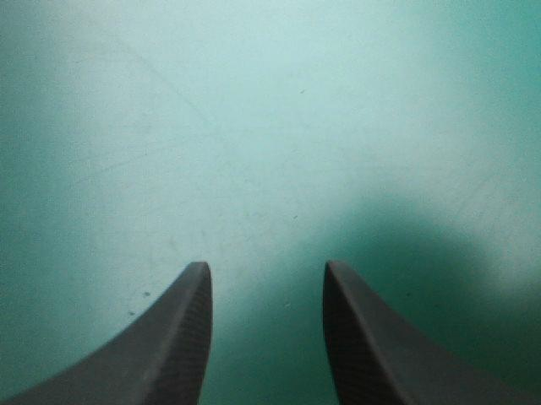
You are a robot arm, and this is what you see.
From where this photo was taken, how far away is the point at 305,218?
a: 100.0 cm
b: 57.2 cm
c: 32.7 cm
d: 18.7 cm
c
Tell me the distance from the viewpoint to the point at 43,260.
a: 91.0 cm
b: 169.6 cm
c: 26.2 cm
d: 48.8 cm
c
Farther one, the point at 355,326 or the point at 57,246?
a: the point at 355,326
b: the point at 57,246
b
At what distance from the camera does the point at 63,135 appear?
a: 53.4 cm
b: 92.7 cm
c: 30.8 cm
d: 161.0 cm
c
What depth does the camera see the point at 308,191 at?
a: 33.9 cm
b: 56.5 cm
a
